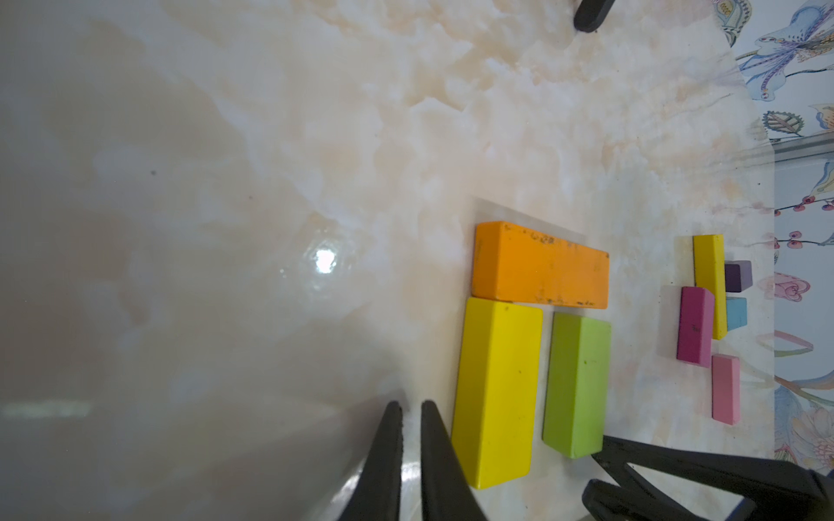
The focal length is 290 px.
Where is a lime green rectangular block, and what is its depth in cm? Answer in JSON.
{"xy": [577, 383], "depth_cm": 13.5}
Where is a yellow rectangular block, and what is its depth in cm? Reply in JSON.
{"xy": [496, 392], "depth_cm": 10.4}
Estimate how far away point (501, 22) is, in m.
0.13
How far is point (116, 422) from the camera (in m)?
0.06
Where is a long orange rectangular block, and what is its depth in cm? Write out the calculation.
Pixel: (541, 265)
Endpoints: (538, 303), (544, 233)
Size in the image = √((544 - 538)² + (303 - 233)²) = 70 px
Physical size ≈ 2.8 cm
Distance from the camera = focal length · physical size / size in the image = 290 · 2.8 / 70 = 11.6 cm
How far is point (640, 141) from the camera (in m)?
0.21
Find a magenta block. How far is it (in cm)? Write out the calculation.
Pixel: (694, 325)
Endpoints: (693, 363), (698, 287)
Size in the image = √((698 - 693)² + (363 - 287)²) = 76 px
Physical size ≈ 6.0 cm
Distance from the camera = focal length · physical size / size in the image = 290 · 6.0 / 76 = 22.9 cm
